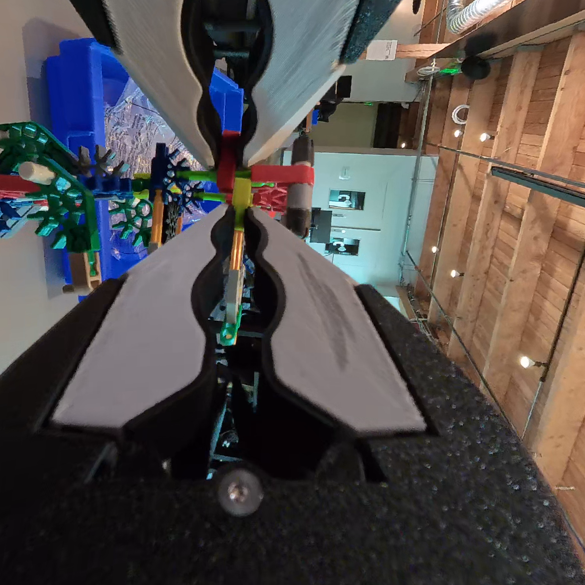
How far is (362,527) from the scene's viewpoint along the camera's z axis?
54mm

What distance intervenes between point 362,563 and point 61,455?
4.4cm

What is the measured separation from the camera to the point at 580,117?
405.6 cm

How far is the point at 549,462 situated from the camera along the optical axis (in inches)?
168.38

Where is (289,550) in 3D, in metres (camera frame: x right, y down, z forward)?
(-0.001, 0.030, 0.051)

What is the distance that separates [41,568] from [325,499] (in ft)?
0.114

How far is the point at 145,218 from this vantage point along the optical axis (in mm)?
159

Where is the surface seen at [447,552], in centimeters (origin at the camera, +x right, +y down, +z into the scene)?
(1.7, 3.0, 5.3)

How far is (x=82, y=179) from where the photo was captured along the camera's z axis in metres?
0.138

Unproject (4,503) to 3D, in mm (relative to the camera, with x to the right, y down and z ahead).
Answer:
(-40, 29, 53)

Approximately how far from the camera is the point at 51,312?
0.316 metres

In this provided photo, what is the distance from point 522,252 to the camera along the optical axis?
469.5cm

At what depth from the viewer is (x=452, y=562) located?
5.3 cm

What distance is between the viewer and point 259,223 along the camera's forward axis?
4.57 inches
